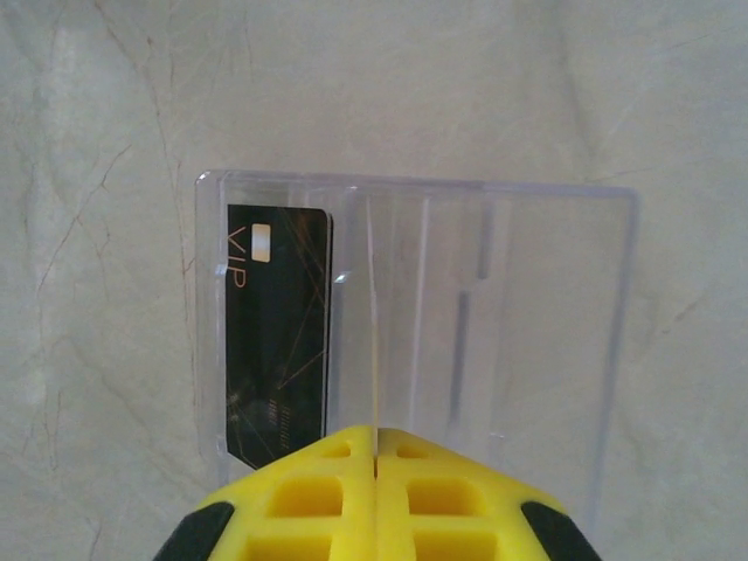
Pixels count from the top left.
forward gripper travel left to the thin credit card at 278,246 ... 2.0 inches
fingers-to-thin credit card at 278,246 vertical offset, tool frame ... 1.0 inches up
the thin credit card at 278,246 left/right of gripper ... left
